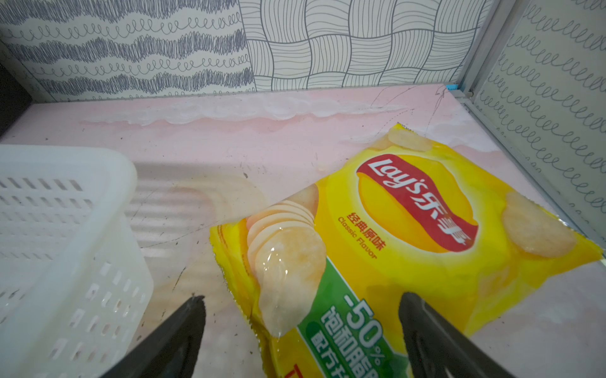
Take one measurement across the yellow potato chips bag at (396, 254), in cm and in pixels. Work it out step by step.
True size ≈ 18.8 cm
Opposite edges: (256, 333), (513, 189)
Apparent size = √((513 - 256)² + (333 - 189)²) = 295 px
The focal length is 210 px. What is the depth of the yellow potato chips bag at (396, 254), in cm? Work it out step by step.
Depth = focal length · true size / apparent size = 210 · 18.8 / 295 = 13.4 cm
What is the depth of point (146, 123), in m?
0.333
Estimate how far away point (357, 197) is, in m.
0.140
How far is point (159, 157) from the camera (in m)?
0.281
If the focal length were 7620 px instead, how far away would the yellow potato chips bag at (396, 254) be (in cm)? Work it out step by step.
Depth = focal length · true size / apparent size = 7620 · 18.8 / 295 = 485.6 cm
